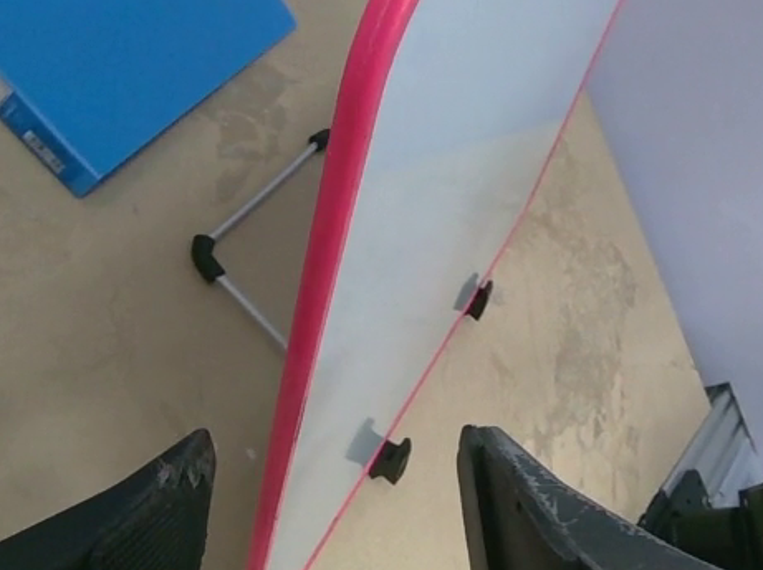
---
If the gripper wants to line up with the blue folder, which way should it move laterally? Left
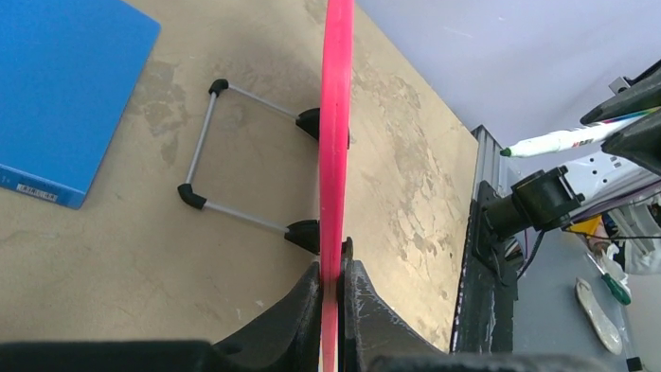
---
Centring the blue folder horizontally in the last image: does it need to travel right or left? Right
